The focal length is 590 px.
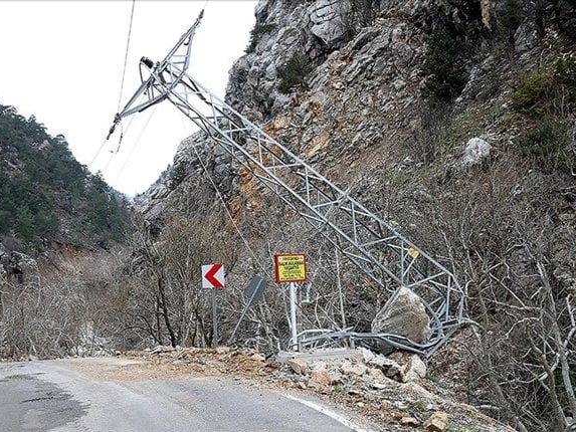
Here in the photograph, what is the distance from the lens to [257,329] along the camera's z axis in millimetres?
21208

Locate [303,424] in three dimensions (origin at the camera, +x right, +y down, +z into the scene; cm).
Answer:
(16, 228, 642)

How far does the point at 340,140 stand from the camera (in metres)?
34.9

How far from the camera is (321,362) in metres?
9.49

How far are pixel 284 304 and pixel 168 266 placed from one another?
241 inches

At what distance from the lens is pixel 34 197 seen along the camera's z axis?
7358 cm

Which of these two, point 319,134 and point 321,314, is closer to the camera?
point 321,314

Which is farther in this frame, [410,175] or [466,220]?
[410,175]

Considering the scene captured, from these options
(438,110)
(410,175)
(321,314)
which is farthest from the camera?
(438,110)

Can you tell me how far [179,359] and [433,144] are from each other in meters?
15.3

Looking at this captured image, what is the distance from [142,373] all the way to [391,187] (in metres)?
12.3

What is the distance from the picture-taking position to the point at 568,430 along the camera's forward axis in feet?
28.3

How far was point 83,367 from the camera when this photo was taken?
1353cm

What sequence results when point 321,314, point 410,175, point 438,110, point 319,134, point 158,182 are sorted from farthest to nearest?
point 158,182
point 319,134
point 438,110
point 410,175
point 321,314

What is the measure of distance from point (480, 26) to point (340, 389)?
96.2 feet

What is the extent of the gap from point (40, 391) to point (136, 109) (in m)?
6.51

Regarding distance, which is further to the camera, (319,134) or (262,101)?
(262,101)

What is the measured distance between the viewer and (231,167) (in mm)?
39616

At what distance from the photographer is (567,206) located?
1733cm

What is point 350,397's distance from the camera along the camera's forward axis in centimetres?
779

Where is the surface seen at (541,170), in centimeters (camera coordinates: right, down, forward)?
(797, -144, 1853)

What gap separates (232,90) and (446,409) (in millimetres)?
48524

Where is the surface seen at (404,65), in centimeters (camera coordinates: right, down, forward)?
(717, -924, 3611)
